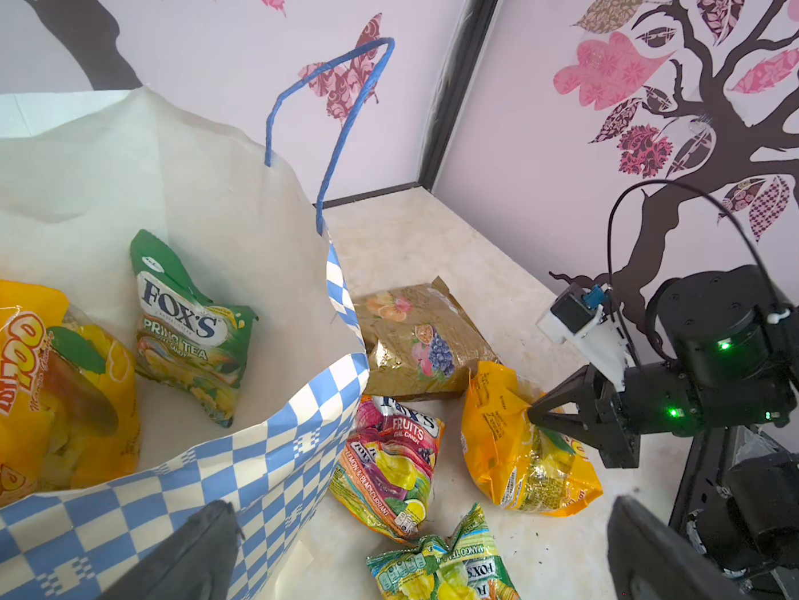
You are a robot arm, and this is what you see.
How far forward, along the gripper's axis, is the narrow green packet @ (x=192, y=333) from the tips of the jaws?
About 23.4 cm

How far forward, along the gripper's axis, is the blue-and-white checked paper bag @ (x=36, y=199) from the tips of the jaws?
About 21.4 cm

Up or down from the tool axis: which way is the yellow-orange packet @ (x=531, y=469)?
Down

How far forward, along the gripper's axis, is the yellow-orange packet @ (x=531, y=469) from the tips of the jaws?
About 22.1 cm

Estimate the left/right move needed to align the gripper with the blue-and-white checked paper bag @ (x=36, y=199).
Left: 26.7 cm

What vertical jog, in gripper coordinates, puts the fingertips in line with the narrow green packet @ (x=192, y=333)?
Down: 8.6 cm

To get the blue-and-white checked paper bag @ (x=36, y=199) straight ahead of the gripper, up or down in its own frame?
Up

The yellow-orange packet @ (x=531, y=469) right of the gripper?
Yes

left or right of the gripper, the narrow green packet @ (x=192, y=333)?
Left

